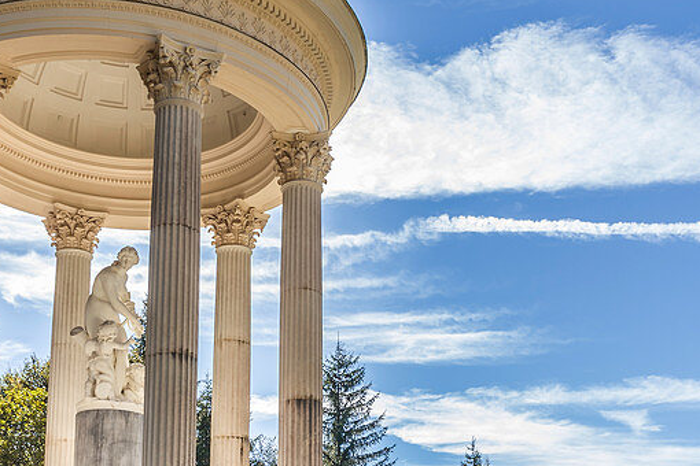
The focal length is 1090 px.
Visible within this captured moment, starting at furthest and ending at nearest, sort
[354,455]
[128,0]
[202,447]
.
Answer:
[354,455], [202,447], [128,0]

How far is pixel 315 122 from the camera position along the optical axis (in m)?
25.9

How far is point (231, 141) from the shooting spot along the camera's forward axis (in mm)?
30576

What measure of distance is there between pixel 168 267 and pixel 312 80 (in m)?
6.67

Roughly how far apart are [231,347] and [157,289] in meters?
8.18

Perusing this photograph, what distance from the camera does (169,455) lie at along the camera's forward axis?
66.8 feet

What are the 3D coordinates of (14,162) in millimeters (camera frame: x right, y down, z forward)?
(-9069, -1907, 30286)

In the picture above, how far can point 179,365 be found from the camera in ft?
68.6

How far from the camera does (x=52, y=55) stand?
77.5ft

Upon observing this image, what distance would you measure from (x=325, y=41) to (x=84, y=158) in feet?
28.7

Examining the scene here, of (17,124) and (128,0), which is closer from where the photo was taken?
(128,0)

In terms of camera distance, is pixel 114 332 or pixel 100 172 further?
pixel 100 172

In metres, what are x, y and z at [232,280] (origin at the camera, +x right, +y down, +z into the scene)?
(-3.20, 1.31, 30.13)

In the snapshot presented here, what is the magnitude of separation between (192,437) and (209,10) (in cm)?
908

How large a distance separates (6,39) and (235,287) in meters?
9.80

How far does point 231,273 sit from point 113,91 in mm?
6239

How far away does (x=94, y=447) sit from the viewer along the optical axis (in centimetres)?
2408

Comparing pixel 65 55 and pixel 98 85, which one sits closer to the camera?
pixel 65 55

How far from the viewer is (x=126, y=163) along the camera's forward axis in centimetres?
3126

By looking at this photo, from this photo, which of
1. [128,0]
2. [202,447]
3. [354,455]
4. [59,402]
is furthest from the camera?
[354,455]

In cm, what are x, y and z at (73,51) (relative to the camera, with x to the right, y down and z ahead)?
(-580, -383, 2350)

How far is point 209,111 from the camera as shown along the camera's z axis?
31510 millimetres

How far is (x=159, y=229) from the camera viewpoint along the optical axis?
854 inches
